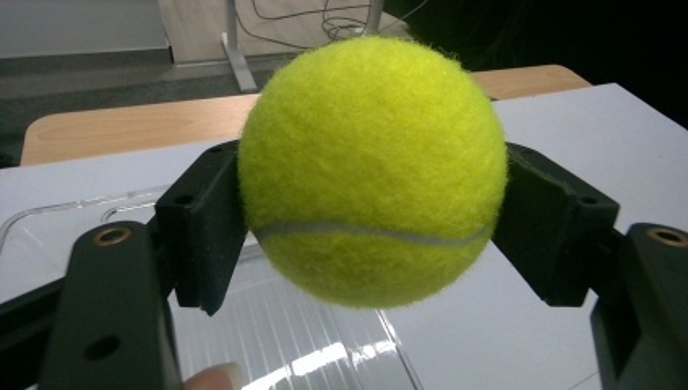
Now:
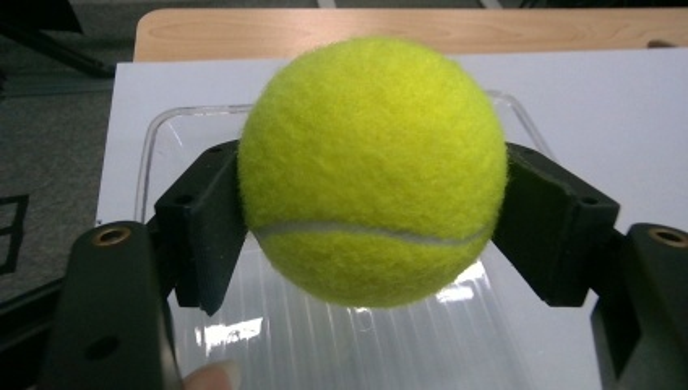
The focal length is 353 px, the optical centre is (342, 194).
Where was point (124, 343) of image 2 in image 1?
on the gripper
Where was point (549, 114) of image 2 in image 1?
hidden
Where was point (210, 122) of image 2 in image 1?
[62, 216]
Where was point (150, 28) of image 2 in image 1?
[39, 133]
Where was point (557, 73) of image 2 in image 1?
hidden
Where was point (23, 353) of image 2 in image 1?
on the gripper
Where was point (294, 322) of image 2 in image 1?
hidden
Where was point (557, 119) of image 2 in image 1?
hidden
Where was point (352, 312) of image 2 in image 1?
[211, 354]
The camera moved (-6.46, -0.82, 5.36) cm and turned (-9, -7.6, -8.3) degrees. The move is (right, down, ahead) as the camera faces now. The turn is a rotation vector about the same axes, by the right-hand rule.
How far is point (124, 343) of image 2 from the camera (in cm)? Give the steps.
Match in image 1: it moves with the camera, so can't triangulate
Depth: about 5.0 cm
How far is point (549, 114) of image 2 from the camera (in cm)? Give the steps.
Match in image 1: hidden, so can't triangulate
Depth: about 27.5 cm
